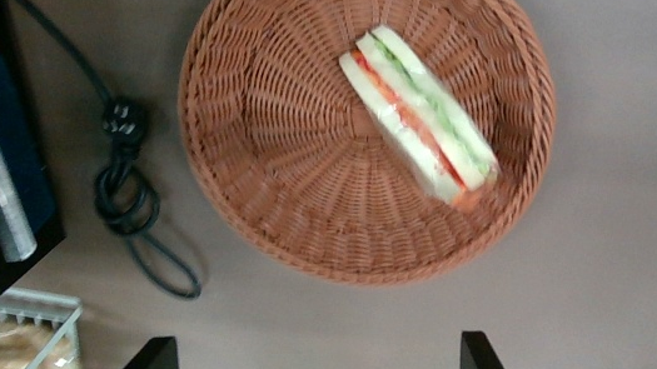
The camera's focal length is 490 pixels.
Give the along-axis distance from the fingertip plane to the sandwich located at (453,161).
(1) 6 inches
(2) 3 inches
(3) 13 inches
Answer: (1) 6 inches
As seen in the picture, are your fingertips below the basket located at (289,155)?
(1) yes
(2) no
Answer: (1) yes
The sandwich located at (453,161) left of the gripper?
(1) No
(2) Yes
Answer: (1) No
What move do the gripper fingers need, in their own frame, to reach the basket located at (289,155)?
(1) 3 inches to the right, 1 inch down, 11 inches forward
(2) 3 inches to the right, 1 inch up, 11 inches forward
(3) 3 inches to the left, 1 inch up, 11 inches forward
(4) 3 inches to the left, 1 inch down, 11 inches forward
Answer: (3) 3 inches to the left, 1 inch up, 11 inches forward
